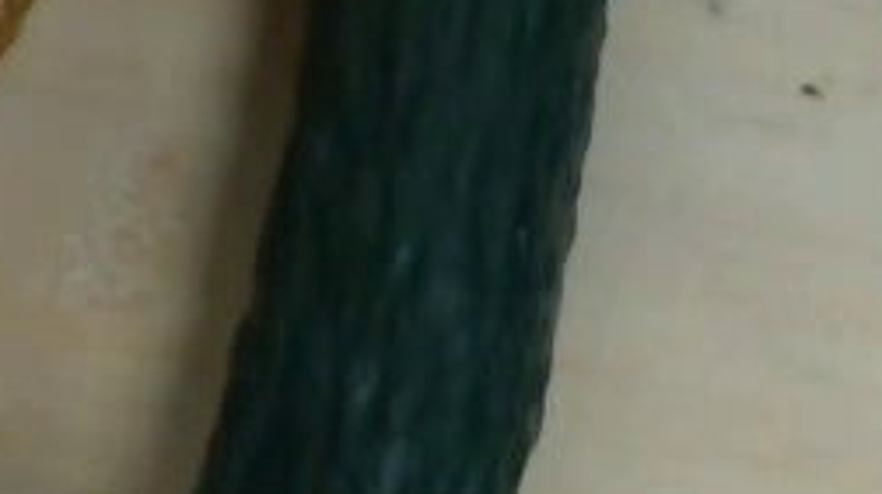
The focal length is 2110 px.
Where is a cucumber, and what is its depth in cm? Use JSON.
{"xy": [425, 292], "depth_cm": 22.6}
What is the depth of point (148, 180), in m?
0.266
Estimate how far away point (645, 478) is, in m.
0.253
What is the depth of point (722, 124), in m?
0.264
